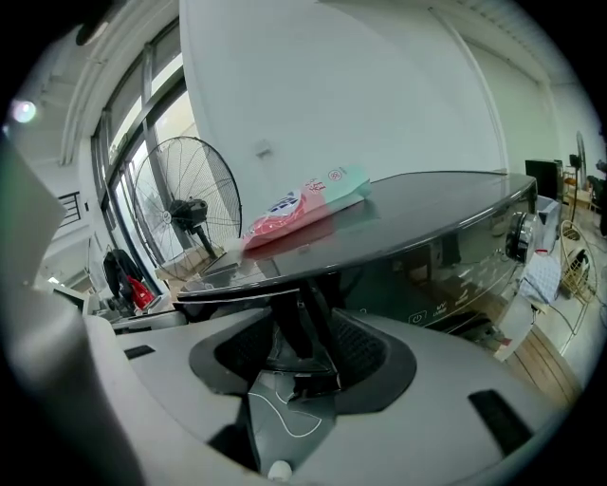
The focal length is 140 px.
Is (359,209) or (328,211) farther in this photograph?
(328,211)

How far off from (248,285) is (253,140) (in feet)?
3.051

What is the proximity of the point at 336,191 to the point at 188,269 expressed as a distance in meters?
1.181

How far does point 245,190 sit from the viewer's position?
0.863m

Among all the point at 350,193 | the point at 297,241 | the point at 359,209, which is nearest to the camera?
the point at 297,241

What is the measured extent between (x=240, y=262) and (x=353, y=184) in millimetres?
213

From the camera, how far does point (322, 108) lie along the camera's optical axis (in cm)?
64.3

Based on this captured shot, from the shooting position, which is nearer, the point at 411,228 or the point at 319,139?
the point at 411,228

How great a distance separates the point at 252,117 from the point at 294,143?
32.4 cm

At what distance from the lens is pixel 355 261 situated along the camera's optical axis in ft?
0.311

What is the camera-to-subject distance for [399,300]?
9.4cm

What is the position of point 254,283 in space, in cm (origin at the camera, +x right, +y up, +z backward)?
(-3.8, -3.6, -11.2)

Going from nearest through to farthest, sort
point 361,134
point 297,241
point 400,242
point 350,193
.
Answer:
point 400,242
point 297,241
point 350,193
point 361,134

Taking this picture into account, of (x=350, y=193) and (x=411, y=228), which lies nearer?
(x=411, y=228)

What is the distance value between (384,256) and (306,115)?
92.5 cm

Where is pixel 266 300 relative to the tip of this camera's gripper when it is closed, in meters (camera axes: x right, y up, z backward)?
(-0.021, 0.004, -0.003)

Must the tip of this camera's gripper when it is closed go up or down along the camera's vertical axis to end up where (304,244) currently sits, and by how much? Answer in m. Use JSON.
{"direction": "up", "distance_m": 0.049}

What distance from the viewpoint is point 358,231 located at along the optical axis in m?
0.125

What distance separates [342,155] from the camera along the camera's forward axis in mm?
729

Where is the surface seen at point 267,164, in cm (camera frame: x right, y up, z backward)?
(-19.5, 45.0, -79.3)

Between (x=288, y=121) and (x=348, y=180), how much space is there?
753 millimetres

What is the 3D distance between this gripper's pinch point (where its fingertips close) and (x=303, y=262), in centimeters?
3.7

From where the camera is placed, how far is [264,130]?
72.0 centimetres

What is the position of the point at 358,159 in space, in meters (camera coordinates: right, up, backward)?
(0.327, 0.456, -0.727)

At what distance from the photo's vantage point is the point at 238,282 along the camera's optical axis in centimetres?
12.0

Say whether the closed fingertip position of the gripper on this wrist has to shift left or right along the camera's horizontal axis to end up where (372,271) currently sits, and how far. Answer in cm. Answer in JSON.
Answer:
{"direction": "right", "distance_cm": 5.7}

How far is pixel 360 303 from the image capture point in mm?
98
